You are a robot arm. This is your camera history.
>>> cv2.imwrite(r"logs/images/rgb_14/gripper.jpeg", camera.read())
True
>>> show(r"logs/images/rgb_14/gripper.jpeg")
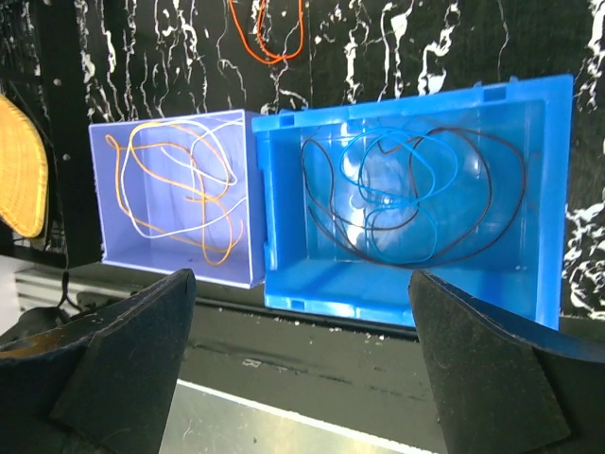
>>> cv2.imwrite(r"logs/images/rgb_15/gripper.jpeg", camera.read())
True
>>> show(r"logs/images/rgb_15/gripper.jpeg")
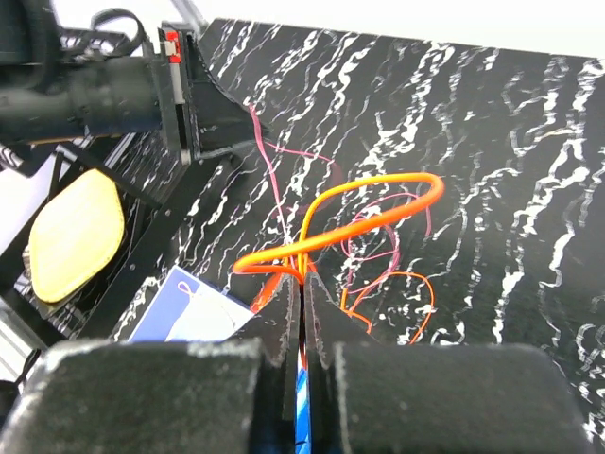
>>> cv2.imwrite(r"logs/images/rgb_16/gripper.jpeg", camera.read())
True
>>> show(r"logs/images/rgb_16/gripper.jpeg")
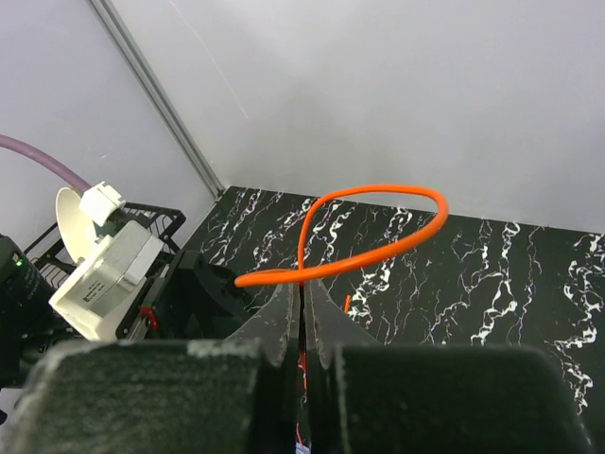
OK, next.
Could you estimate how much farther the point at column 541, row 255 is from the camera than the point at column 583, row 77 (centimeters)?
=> about 17.2 cm
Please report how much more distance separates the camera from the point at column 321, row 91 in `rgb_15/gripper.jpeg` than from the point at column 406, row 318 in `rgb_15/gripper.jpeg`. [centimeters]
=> about 18.4 cm
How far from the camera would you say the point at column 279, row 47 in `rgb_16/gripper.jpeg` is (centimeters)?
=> about 64.4 cm
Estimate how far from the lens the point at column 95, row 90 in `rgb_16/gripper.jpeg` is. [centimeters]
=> about 76.0 cm
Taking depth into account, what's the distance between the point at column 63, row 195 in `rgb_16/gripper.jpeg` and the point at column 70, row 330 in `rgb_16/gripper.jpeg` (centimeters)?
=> about 49.9 cm
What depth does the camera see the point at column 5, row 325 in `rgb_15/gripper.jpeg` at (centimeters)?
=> about 65.7 cm
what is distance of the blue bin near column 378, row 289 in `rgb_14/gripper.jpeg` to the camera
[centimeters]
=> about 29.6 cm
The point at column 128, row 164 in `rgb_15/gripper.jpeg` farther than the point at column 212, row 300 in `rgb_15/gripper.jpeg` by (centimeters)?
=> about 18.3 cm
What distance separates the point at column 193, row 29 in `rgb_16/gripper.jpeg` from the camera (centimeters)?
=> about 69.2 cm
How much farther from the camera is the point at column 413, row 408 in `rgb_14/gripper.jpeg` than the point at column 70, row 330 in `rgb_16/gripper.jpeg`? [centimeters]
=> 12.7 cm
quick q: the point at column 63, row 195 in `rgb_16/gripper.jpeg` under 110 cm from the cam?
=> yep
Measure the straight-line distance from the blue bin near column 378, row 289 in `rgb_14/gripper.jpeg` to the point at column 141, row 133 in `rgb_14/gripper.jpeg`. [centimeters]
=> about 37.8 cm
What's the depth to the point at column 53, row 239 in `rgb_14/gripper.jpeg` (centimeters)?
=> about 58.8 cm
